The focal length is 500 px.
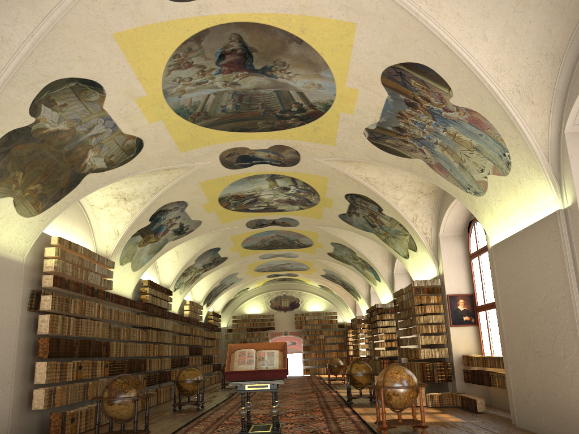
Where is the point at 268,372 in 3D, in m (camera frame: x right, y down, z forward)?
(-0.42, 2.92, 10.10)

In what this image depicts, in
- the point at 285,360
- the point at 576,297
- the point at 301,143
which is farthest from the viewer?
the point at 301,143

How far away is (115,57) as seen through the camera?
30.4 feet

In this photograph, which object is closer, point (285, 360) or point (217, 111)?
point (285, 360)

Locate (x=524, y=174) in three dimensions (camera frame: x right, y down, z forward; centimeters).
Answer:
(443, -99, 946)

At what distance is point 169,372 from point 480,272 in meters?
14.6

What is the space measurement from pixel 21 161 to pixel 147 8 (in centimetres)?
430

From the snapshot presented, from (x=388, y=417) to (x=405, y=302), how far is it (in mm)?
5066

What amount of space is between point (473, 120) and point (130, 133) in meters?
7.61

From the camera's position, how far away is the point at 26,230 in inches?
458

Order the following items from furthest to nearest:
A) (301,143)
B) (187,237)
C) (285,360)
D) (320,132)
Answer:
(187,237), (301,143), (320,132), (285,360)

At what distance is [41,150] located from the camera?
10.4 metres

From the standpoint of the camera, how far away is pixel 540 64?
832cm

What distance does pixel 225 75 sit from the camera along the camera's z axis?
34.8ft

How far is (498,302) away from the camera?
38.6 feet

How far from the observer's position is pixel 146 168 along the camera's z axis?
13.8m

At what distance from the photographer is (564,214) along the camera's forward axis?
28.6 ft

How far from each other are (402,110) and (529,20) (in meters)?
3.32

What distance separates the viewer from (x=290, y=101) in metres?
11.7

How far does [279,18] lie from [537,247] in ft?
21.1

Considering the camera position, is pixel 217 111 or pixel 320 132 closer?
pixel 217 111

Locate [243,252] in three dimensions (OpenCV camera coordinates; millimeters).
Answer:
(-2565, 1441, 27907)

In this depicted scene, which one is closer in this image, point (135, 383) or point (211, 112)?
point (135, 383)
